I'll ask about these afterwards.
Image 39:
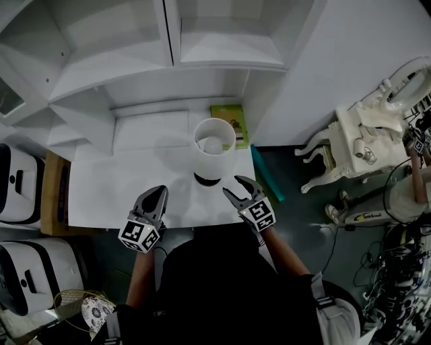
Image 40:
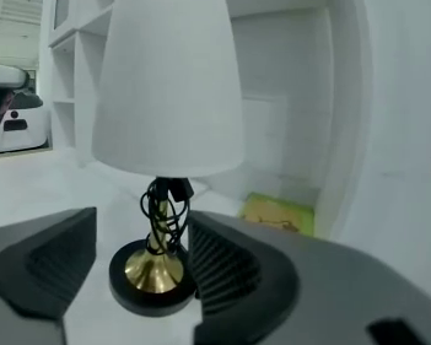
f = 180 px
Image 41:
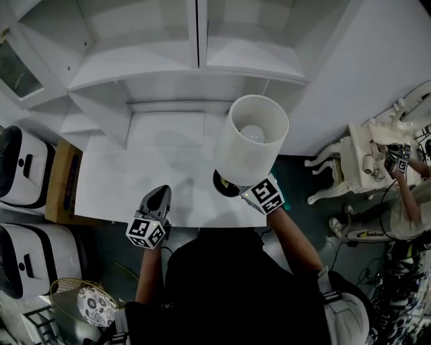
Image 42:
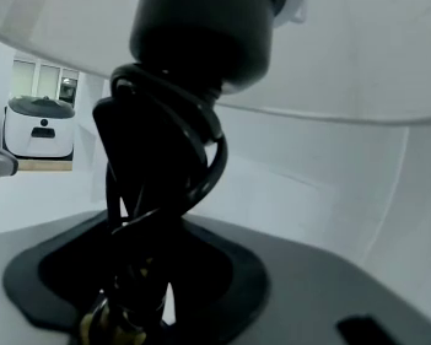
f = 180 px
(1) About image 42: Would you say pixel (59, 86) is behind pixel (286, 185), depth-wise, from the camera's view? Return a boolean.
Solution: true
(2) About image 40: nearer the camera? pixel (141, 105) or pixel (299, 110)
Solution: pixel (141, 105)
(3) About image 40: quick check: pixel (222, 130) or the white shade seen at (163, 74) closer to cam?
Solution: the white shade seen at (163, 74)
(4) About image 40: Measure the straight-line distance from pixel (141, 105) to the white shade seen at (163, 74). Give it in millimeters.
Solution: 26 millimeters
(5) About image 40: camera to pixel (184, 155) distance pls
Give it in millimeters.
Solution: 123 millimeters
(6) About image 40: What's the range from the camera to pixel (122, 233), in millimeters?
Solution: 339 millimeters
